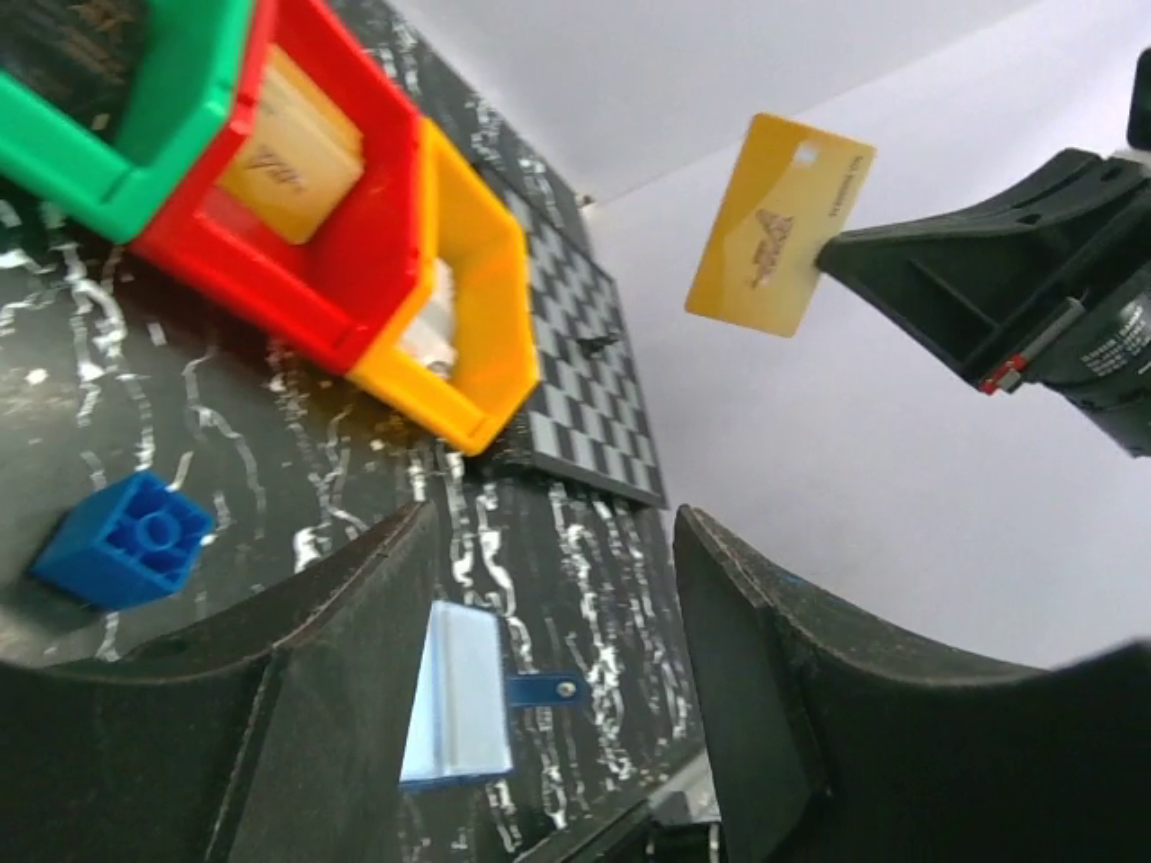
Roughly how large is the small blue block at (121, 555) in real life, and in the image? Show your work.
Real size ~ 4.7 cm
Edges: (90, 601), (167, 490)
Apparent size = sqrt((167 - 90)**2 + (601 - 490)**2) = 135 px
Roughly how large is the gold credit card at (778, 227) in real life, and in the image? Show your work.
Real size ~ 8.3 cm
Edges: (742, 326), (816, 129)
Apparent size = sqrt((816 - 742)**2 + (326 - 129)**2) = 210 px
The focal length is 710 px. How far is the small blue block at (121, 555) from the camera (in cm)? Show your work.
Depth = focal length * real size / apparent size = 710 * 4.7 / 135 = 24.7 cm
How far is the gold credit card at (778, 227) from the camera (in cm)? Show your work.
Depth = focal length * real size / apparent size = 710 * 8.3 / 210 = 28.1 cm
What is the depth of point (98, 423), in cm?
27.9
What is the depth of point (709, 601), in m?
0.114
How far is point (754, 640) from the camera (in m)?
0.089
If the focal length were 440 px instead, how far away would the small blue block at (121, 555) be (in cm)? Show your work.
Depth = focal length * real size / apparent size = 440 * 4.7 / 135 = 15.3 cm
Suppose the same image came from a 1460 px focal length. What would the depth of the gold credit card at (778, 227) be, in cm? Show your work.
Depth = focal length * real size / apparent size = 1460 * 8.3 / 210 = 57.7 cm
